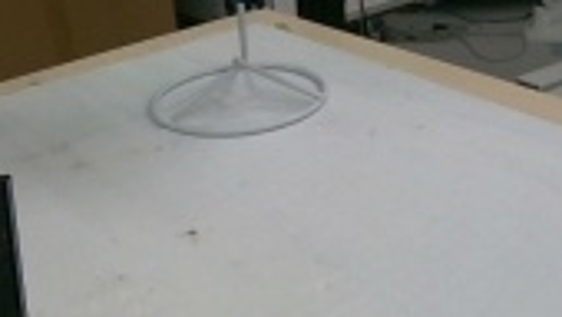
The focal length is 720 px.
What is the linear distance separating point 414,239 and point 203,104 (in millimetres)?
238

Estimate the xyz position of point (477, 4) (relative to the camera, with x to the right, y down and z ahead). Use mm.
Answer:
(791, -620, 2978)

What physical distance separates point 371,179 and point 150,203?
0.434 ft

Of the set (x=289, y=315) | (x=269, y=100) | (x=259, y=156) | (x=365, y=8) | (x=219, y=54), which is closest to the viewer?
(x=289, y=315)

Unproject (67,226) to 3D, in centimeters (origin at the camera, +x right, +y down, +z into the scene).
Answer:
(-12.3, 3.9, 40.7)

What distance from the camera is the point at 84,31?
2.03 metres

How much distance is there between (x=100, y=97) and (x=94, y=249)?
0.760 ft

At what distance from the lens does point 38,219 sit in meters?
0.42

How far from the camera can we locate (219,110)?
0.54 m

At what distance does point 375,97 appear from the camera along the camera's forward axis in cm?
54.1

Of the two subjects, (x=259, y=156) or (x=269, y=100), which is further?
(x=269, y=100)

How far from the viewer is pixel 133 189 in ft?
1.45

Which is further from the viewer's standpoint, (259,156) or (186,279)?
(259,156)

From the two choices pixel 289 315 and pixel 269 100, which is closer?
pixel 289 315

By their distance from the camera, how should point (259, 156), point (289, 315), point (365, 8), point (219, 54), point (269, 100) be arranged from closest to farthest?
point (289, 315) → point (259, 156) → point (269, 100) → point (219, 54) → point (365, 8)

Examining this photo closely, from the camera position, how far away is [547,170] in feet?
1.40

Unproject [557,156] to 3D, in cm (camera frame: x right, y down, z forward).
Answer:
(16.4, -0.1, 43.7)

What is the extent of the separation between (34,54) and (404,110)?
5.502 ft

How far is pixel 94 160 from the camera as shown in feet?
1.59

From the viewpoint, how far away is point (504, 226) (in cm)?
37.6

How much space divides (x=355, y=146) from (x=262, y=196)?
8.2 cm

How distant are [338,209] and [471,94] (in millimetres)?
186

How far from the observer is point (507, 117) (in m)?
0.49
